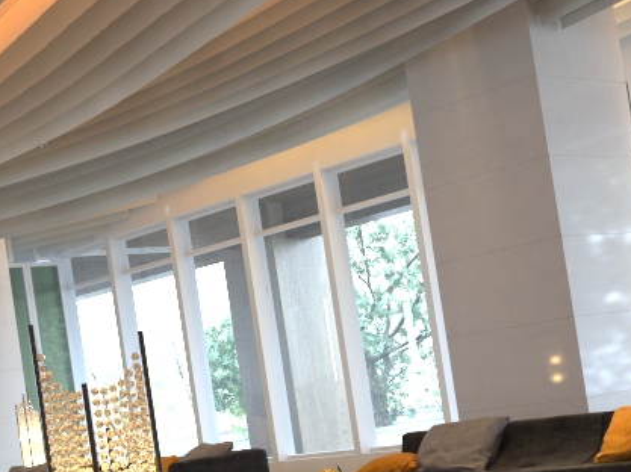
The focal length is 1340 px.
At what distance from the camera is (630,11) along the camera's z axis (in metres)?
12.3

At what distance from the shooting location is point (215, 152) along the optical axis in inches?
569

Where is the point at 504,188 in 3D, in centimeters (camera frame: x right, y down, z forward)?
(148, -36, 1080)

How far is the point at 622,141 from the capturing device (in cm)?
1129

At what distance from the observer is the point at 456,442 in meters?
8.69

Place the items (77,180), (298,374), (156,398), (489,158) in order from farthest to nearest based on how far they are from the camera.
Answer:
(156,398) → (298,374) → (77,180) → (489,158)

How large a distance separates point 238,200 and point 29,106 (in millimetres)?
5518

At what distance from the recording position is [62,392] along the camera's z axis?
284cm

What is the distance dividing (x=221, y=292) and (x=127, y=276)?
1967 mm

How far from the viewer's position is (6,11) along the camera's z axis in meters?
9.71

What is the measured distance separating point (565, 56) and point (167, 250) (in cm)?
819

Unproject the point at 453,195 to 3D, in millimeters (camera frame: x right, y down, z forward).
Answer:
(1115, -317, 11159)

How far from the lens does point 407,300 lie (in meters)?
15.0

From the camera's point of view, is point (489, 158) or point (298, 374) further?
point (298, 374)

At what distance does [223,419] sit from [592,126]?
25.5 ft

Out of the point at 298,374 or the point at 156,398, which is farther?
the point at 156,398

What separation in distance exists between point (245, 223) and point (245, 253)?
373mm

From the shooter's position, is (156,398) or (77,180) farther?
(156,398)

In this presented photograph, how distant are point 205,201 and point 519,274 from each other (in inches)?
277

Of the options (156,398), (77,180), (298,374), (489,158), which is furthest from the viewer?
(156,398)

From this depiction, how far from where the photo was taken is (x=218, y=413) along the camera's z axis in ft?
56.7

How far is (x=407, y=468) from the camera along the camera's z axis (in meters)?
8.86

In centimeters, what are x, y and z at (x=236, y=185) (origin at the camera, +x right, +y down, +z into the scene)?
(-98, -62, 1660)
